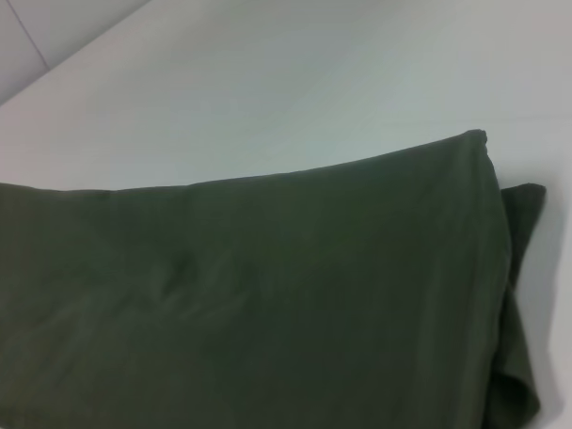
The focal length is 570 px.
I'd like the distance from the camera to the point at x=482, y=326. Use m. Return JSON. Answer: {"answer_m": 0.277}
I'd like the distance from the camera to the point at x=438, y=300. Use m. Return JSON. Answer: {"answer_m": 0.297}
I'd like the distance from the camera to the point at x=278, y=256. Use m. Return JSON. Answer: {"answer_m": 0.374}
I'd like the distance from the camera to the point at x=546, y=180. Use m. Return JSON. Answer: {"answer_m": 0.349}
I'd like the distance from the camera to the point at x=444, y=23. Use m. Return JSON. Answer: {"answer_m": 0.596}
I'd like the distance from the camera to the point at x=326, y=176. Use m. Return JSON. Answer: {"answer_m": 0.434}
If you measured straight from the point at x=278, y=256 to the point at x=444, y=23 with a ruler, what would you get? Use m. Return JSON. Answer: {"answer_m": 0.360}
